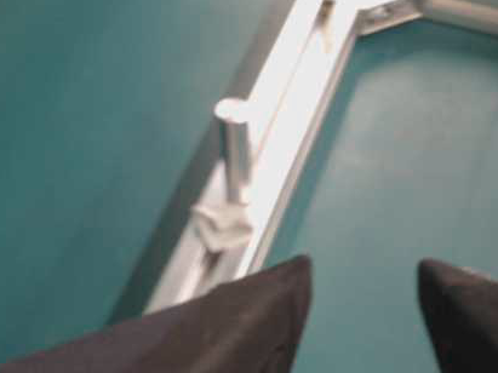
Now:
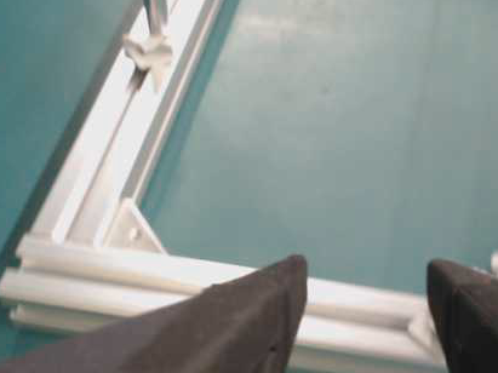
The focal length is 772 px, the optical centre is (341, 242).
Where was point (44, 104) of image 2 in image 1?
[96, 269]
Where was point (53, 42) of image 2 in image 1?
[113, 179]
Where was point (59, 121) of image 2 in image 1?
[113, 296]
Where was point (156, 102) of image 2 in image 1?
hidden
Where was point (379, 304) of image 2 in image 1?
out of view
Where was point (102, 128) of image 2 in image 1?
hidden
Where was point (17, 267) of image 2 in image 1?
out of view
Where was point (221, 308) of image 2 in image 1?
on the gripper
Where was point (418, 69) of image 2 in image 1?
out of view
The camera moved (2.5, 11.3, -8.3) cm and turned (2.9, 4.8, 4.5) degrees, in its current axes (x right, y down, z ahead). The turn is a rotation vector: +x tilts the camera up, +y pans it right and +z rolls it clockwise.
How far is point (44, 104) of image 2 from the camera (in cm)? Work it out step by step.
Same point in image 1: (96, 269)
Lens distortion: small
With the camera's turn undone = (96, 269) rotated by (-2.9, -4.8, -4.5) degrees = (26, 332)
Parallax in y = 332 − 104 = 228 px
Pixels from centre = 332 − 242 = 90 px
Depth = (focal length × move down − pixels from centre × move ahead) ÷ parallax = (772 × 11.3 − 90 × (-8.3)) ÷ 228 = (8723.6 − (-747)) ÷ 228 = 9470.6 ÷ 228 = 41.5 cm
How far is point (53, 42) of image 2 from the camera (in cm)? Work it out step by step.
Same point in image 1: (113, 179)
Lens distortion: small
With the camera's turn undone = (113, 179) rotated by (-2.9, -4.8, -4.5) degrees = (39, 238)
Parallax in y = 238 − 42 = 196 px
Pixels from centre = 238 − 242 = -4 px
Depth = (focal length × move down − pixels from centre × move ahead) ÷ parallax = (772 × 11.3 − (-4) × (-8.3)) ÷ 196 = (8723.6 − 33.2) ÷ 196 = 8690.4 ÷ 196 = 44.3 cm
